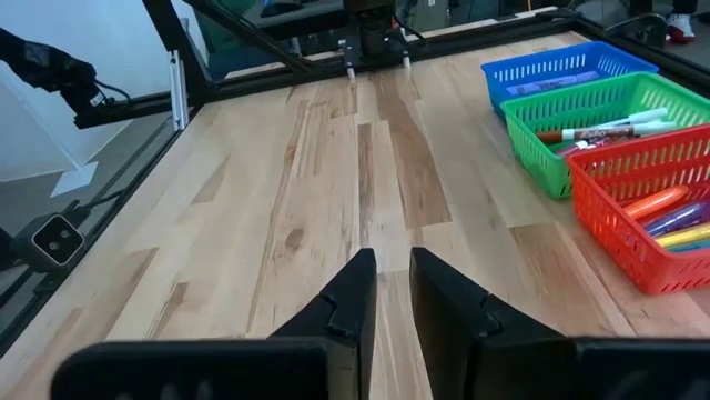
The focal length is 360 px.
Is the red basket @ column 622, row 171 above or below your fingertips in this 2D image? above
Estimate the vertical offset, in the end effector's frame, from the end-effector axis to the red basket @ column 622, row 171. down: 2.5 centimetres
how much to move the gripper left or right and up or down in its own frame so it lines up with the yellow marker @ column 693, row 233 right: 23.1 centimetres, down: 5.8 centimetres
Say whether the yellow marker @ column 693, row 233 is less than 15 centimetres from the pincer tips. no
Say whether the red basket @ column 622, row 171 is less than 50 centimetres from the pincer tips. yes
